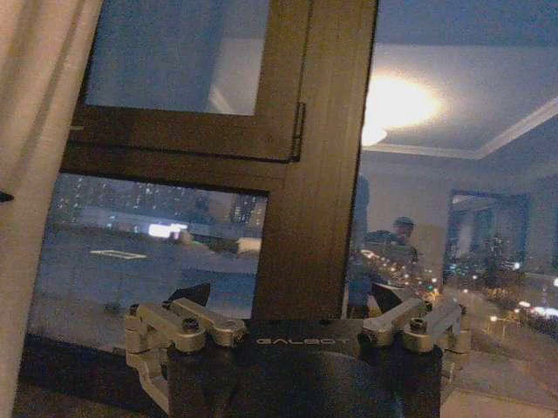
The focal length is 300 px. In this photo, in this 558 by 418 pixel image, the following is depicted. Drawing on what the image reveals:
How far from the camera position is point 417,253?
658mm

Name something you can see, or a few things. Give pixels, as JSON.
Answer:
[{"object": "curtain", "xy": [35, 157]}]
